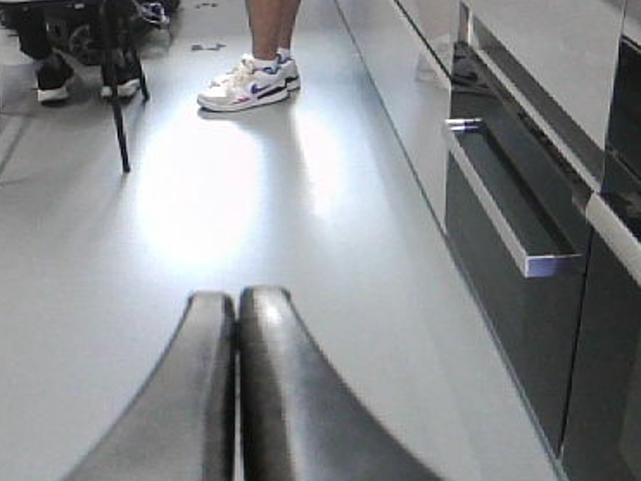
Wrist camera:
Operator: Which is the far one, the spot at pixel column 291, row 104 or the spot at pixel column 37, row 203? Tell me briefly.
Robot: The spot at pixel column 291, row 104 is further.
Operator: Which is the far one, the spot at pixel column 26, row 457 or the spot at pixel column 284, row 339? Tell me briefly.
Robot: The spot at pixel column 26, row 457 is further.
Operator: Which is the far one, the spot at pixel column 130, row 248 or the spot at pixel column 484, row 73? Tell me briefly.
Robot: The spot at pixel column 130, row 248 is further.
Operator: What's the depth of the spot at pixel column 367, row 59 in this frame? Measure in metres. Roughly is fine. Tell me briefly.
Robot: The camera is 2.6 m from the spot at pixel column 367, row 59.
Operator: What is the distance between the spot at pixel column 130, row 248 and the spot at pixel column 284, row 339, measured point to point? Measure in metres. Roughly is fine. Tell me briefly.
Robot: Around 1.8 m, point to point.
